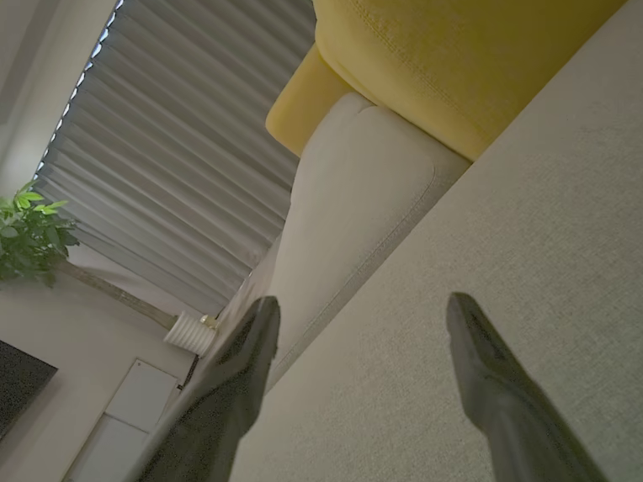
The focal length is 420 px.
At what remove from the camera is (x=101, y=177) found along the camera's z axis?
13.349 feet

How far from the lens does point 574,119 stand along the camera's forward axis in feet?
1.02

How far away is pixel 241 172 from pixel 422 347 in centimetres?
388.3

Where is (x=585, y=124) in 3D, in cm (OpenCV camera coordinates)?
(19.4, -8.7, 29.5)

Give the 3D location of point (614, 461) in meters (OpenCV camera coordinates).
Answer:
(0.118, 0.089, 0.148)

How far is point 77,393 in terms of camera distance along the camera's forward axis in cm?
294.6

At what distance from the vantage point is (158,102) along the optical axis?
380.9cm

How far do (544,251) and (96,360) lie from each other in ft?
11.98

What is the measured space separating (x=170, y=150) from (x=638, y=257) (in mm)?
4149

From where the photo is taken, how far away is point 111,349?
3.41m

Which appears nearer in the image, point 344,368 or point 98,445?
point 344,368

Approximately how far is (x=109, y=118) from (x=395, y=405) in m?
4.23

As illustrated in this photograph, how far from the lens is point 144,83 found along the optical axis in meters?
3.76

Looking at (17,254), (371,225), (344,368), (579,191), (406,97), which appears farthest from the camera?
(17,254)

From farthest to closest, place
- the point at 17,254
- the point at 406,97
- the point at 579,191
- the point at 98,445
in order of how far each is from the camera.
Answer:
the point at 17,254, the point at 98,445, the point at 406,97, the point at 579,191

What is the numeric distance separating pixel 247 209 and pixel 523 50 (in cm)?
378.1

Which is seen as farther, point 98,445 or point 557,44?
point 98,445

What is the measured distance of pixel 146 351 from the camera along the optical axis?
361.1 centimetres

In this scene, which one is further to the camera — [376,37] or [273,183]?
[273,183]

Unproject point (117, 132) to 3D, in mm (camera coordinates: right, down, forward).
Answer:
(-1807, -958, 3916)

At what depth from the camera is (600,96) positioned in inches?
11.95

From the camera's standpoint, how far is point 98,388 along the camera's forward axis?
120.73 inches

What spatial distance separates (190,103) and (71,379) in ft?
7.91
